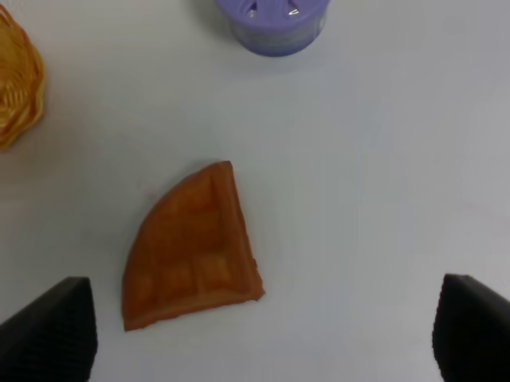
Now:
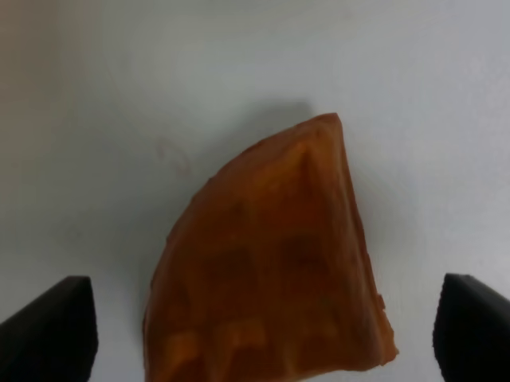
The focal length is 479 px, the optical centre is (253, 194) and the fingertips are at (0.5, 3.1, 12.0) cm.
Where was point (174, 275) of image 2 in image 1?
[142, 239]
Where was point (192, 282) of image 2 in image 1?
[152, 242]
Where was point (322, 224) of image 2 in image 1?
[219, 213]
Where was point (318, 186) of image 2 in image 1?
[218, 195]
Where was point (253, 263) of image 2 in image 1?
[184, 233]
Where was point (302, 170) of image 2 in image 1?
[211, 188]
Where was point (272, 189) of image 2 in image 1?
[195, 196]
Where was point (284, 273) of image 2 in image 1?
[200, 238]
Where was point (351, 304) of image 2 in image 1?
[234, 255]
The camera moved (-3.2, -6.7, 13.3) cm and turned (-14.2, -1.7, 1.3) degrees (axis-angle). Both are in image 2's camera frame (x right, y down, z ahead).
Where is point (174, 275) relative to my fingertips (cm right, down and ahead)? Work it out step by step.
Match in image 1: (142, 239)
Lens distortion: small
With the camera's turn undone = (142, 239) rotated by (14.2, 1.7, -1.3) degrees = (156, 122)
Parallax in y = 122 - 275 = -153 px
Pixels from centre = 122 - 194 = -72 px
Depth = (focal length · move down - pixels from centre · move ahead) / parallax = (479 · (-6.7) - (-72) · 13.3) / (-153) = (-3209.3 - (-957.6)) / (-153) = -2251.7 / (-153) = 14.7 cm
Right of the camera = (x - centre x) · depth / focal length = (174 - 253) · 14.7 / 479 = -2.4 cm
Down from the camera = (y - centre y) · depth / focal length = (275 - 194) · 14.7 / 479 = 2.5 cm
Offset = (right, down, depth) - fingertips = (-2.4, 2.5, 14.7) - (0.5, 3.1, 12.0) = (-2.9, -0.6, 2.7) cm
Would the fingertips close on that exact spot? no
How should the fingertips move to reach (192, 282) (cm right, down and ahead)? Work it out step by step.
Match in image 1: (152, 242)
Lens distortion: small
With the camera's turn undone = (152, 242) rotated by (14.2, 1.7, -1.3) degrees = (166, 125)
Parallax in y = 125 - 282 = -157 px
Pixels from centre = 125 - 194 = -69 px
Depth = (focal length · move down - pixels from centre · move ahead) / parallax = (479 · (-6.7) - (-69) · 13.3) / (-157) = (-3209.3 - (-917.7)) / (-157) = -2291.6 / (-157) = 14.6 cm
Right of the camera = (x - centre x) · depth / focal length = (192 - 253) · 14.6 / 479 = -1.9 cm
Down from the camera = (y - centre y) · depth / focal length = (282 - 194) · 14.6 / 479 = 2.7 cm
Offset = (right, down, depth) - fingertips = (-1.9, 2.7, 14.6) - (0.5, 3.1, 12.0) = (-2.4, -0.4, 2.6) cm
Would the fingertips close on that exact spot? no
